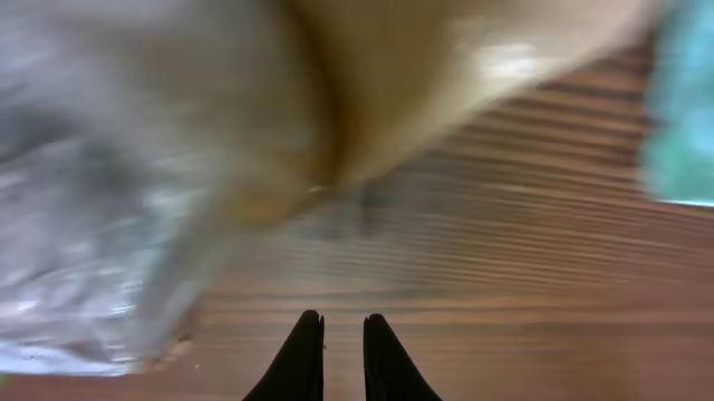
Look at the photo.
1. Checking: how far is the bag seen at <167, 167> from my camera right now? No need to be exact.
~9 cm.
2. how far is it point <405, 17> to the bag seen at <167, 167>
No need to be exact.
~6 cm.
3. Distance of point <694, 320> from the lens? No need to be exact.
~14 cm.
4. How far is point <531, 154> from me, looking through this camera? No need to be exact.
~9 cm.
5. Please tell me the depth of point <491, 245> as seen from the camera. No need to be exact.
~11 cm.
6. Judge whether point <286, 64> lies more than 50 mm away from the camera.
Yep.
